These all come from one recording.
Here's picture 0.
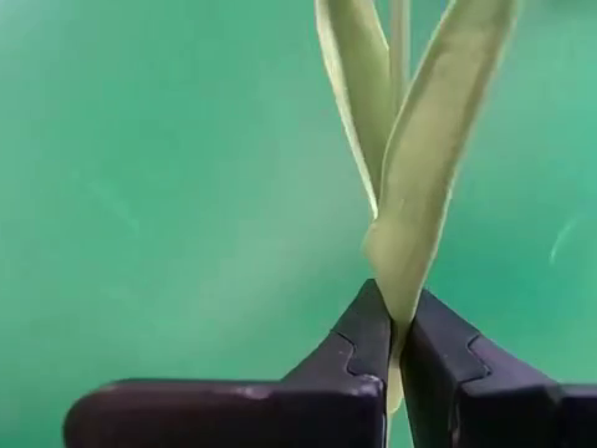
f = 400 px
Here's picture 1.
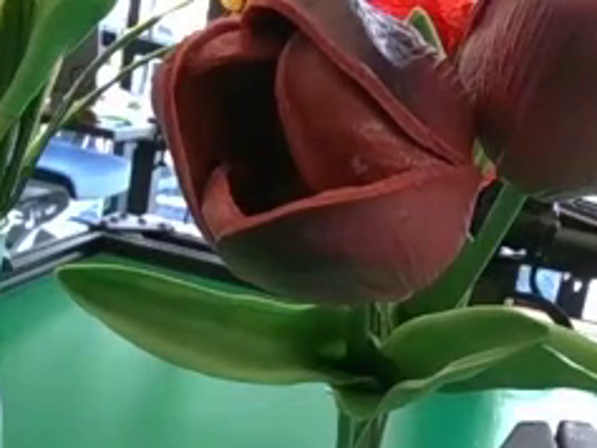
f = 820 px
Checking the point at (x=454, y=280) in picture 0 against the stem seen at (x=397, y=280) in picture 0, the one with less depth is the stem seen at (x=397, y=280) in picture 0.
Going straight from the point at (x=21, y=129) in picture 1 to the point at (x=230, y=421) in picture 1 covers 25.1 centimeters.
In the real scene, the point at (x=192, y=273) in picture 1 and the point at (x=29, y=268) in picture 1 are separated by 14.9 centimeters, point to point.
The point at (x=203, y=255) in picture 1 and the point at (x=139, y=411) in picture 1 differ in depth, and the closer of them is the point at (x=139, y=411) in picture 1.
